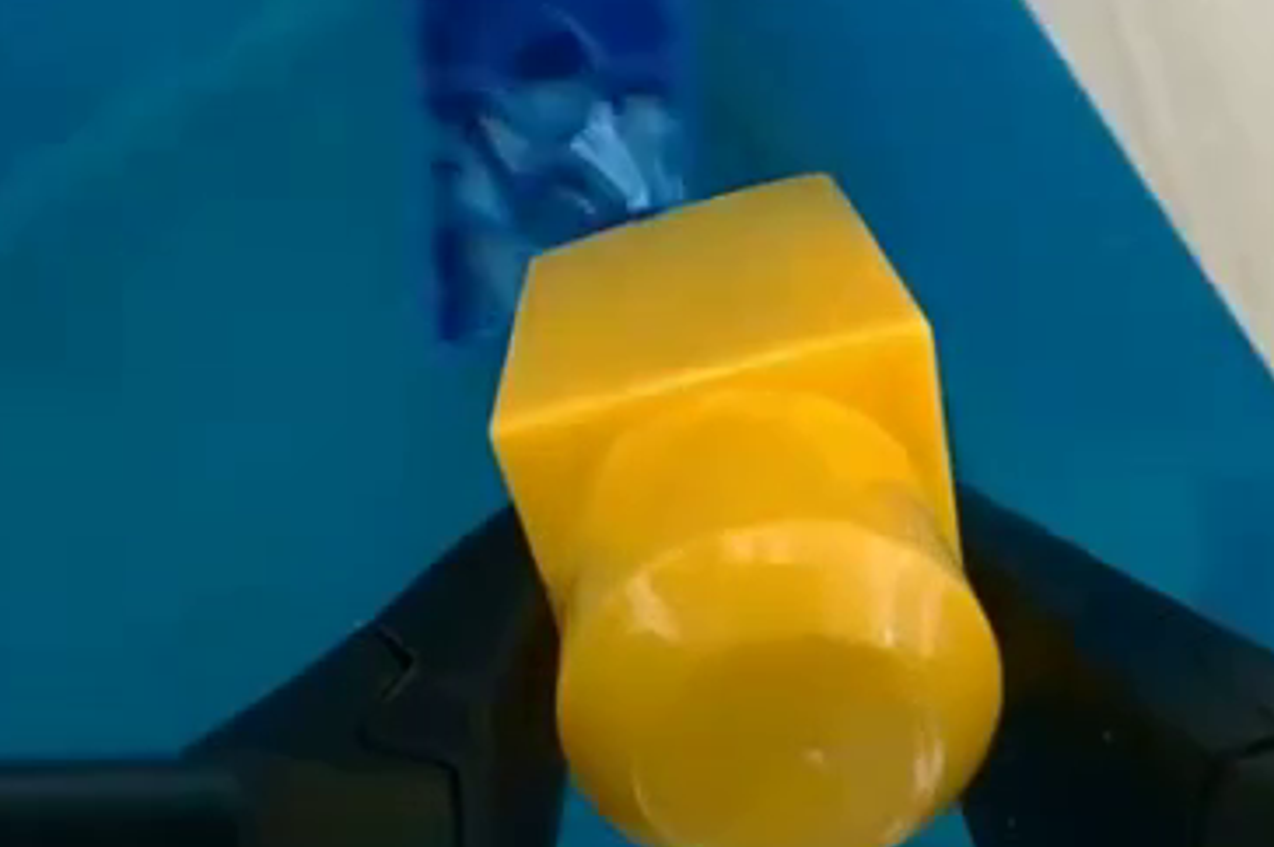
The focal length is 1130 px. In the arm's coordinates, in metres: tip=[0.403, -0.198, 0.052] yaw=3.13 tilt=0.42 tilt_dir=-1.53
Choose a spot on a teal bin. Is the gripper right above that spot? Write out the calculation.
Teal bin: pixel (1, 411)
Going straight down, the gripper lands at: (741, 523)
Offset right in the picture ≈ -0.099 m
Offset up in the picture ≈ 0.011 m
Picture right, in the arm's axes = (cos(yaw), sin(yaw)) = (cos(3.13), sin(3.13)) = (-1.000, 0.012)
Picture up, in the arm's axes = (-sin(yaw), cos(yaw)) = (-0.012, -1.000)
Move = offset right × picture right + offset up × picture up = -0.099 × (-1.000, 0.012) + 0.011 × (-0.012, -1.000) = (0.099, -0.012) m
Target = tip + move = (0.403, -0.198) + (0.099, -0.012) = (0.502, -0.210) m
Distance to move = √(0.099² + (-0.012)²) = 0.100 m
Lined up (within 0.02 m)? 0.100 ≥ 0.02, so no
